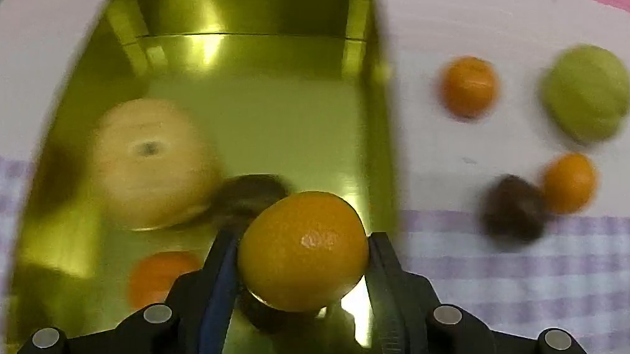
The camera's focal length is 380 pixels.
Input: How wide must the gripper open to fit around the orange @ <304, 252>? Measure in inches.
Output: 1.5 inches
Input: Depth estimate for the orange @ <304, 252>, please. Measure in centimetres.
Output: 9.8 centimetres
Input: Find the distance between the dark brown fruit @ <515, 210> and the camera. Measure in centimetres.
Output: 17.1 centimetres
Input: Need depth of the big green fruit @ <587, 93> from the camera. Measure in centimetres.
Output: 18.8 centimetres
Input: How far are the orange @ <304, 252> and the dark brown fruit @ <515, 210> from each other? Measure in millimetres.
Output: 130 millimetres
